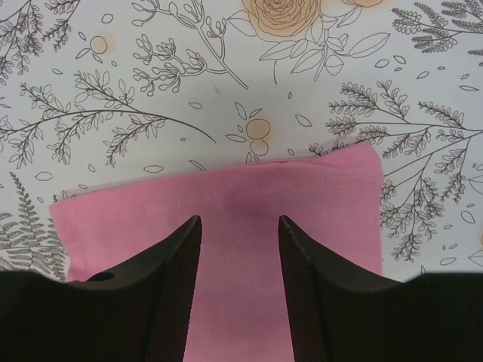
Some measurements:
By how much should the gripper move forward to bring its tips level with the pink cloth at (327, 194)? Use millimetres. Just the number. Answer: 20
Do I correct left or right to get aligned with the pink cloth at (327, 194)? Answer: right
